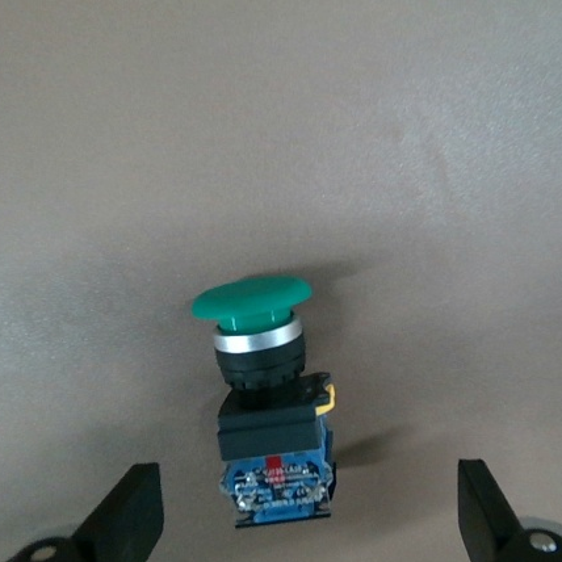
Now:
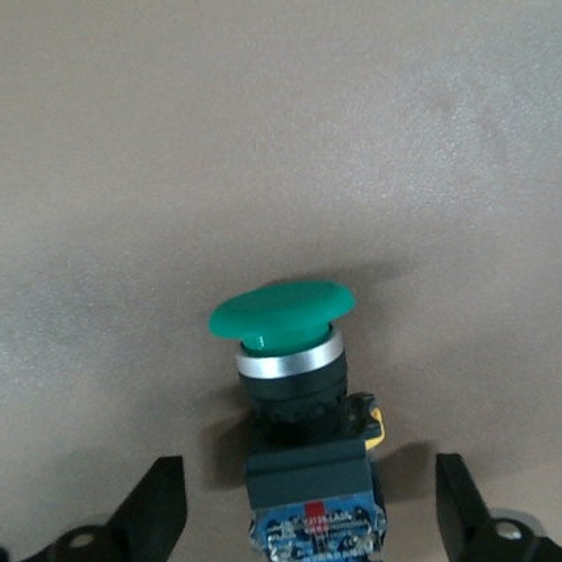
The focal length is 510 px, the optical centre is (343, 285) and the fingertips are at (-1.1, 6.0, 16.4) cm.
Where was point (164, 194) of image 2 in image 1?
[160, 201]
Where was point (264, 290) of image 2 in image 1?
[240, 283]
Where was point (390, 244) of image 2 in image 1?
[347, 247]
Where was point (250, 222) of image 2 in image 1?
[230, 226]
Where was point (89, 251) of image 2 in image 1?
[97, 246]
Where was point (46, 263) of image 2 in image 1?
[61, 255]
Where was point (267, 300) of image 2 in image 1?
[240, 289]
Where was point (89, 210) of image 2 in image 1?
[98, 212]
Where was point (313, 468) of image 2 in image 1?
[272, 428]
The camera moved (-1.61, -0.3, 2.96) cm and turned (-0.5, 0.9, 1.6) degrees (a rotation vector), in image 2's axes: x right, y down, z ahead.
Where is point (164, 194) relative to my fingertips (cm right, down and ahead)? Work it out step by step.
Same point in image 1: (160, 201)
Lens distortion: small
With the camera's turn undone = (160, 201) rotated by (0.5, -0.9, -1.6) degrees = (148, 201)
Parallax in x = 148 - 164 = -16 px
Pixels from centre = 148 - 343 = -195 px
Depth = (focal length * move right - pixels from centre * move ahead) / parallax = (510 * (-1.61) - (-195) * 2.96) / (-16) = (-821.1 - (-577.2)) / (-16) = -243.9 / (-16) = 15.2 cm
Right of the camera = (x - centre x) * depth / focal length = (164 - 343) * 15.2 / 510 = -5.3 cm
Down from the camera = (y - centre y) * depth / focal length = (194 - 285) * 15.2 / 510 = -2.7 cm
From the fingertips = (right, down, depth) - fingertips = (-5.3, -2.7, 15.2) - (-1.1, 6.0, 16.4) = (-4.2, -8.7, -1.2) cm
Would the fingertips close on that exact spot? no
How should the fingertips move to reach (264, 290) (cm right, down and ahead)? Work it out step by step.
Same point in image 1: (240, 283)
Lens distortion: small
With the camera's turn undone = (240, 283) rotated by (0.5, -0.9, -1.6) degrees = (232, 282)
Parallax in x = 232 - 264 = -32 px
Pixels from centre = 232 - 343 = -111 px
Depth = (focal length * move right - pixels from centre * move ahead) / parallax = (510 * (-1.61) - (-111) * 2.96) / (-32) = (-821.1 - (-328.56)) / (-32) = -492.54 / (-32) = 15.4 cm
Right of the camera = (x - centre x) * depth / focal length = (264 - 343) * 15.4 / 510 = -2.4 cm
Down from the camera = (y - centre y) * depth / focal length = (290 - 285) * 15.4 / 510 = 0.2 cm
From the fingertips = (right, down, depth) - fingertips = (-2.4, 0.2, 15.4) - (-1.1, 6.0, 16.4) = (-1.3, -5.8, -1.0) cm
Would the fingertips close on that exact spot? no
